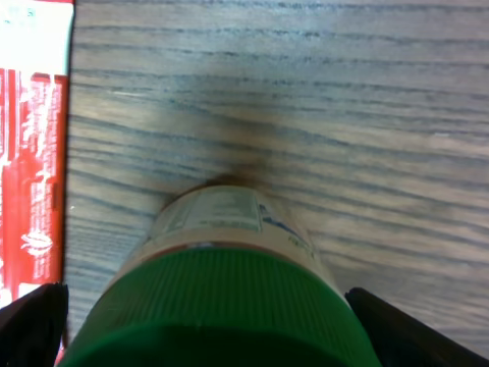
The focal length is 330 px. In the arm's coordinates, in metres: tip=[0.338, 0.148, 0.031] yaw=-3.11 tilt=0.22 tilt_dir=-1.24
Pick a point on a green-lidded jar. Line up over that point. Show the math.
Green-lidded jar: pixel (221, 297)
Spot straight below the gripper: (210, 246)
Gap right in the image ~ 0.005 m
Gap up in the image ~ 0.021 m (as if seen from straight overhead; perspective puts the point's pixel below the landing spot)
Image right, in the arm's axes = (cos(yaw), sin(yaw)) = (cos(-3.11), sin(-3.11)) = (-1.000, -0.032)
Image up, in the arm's axes = (-sin(yaw), cos(yaw)) = (0.032, -1.000)
Move = gap right * image right + gap up * image up = 0.005 * (-1.000, -0.032) + 0.021 * (0.032, -1.000) = (-0.004, -0.021) m
Goal = tip + move = (0.338, 0.148) + (-0.004, -0.021) = (0.334, 0.127) m
Length of the move = sqrt((-0.004)**2 + (-0.021)**2) = 0.021 m
Lined up before moving (within 0.02 m)? 0.021 >= 0.02, so no
